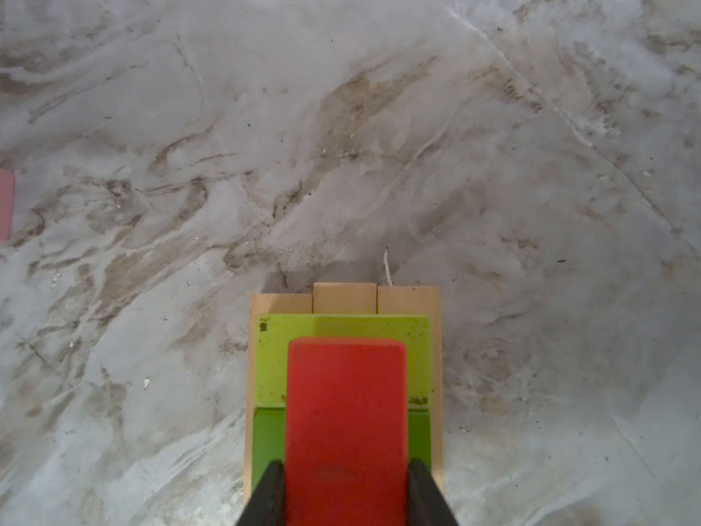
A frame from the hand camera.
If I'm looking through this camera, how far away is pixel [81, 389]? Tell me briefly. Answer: Close to 15.2 centimeters.
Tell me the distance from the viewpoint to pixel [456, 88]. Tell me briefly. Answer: Approximately 16.7 centimeters.
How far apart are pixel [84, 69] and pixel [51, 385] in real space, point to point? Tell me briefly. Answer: Around 13.3 centimeters.
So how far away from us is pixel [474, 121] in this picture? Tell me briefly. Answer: 16.5 centimeters from the camera.
